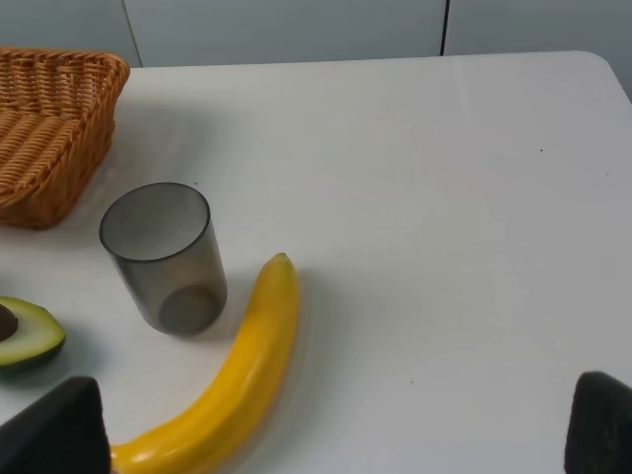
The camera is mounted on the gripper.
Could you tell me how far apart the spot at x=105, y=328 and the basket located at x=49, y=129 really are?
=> Straight line: 23.6 cm.
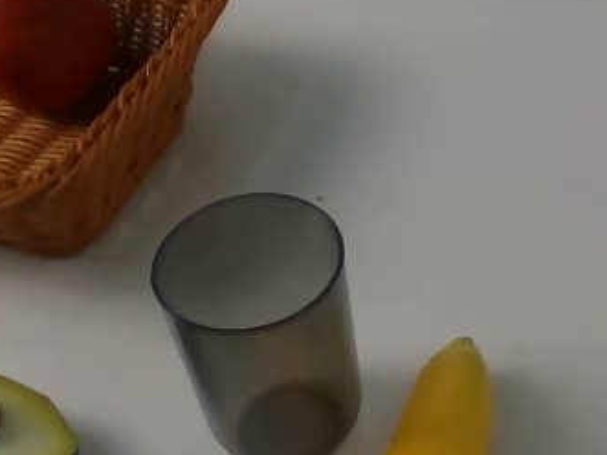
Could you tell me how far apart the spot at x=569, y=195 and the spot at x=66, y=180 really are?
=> Straight line: 22.9 cm.
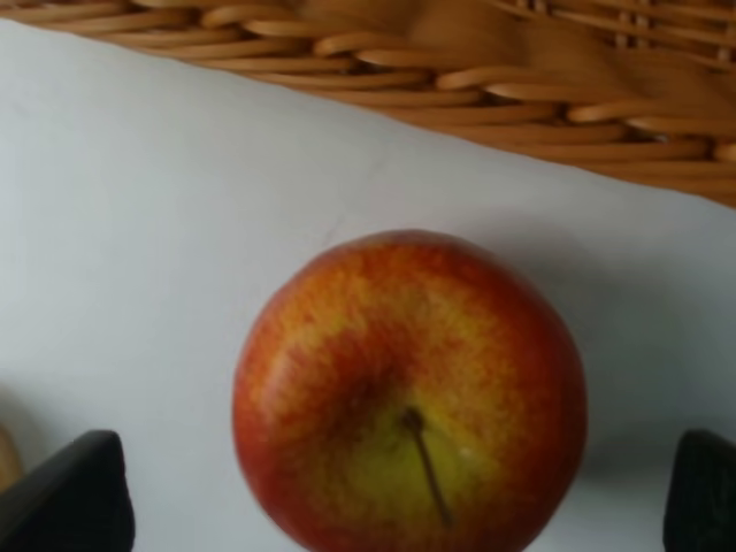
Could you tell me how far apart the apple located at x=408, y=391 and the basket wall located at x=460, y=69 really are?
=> Straight line: 6.9 cm.
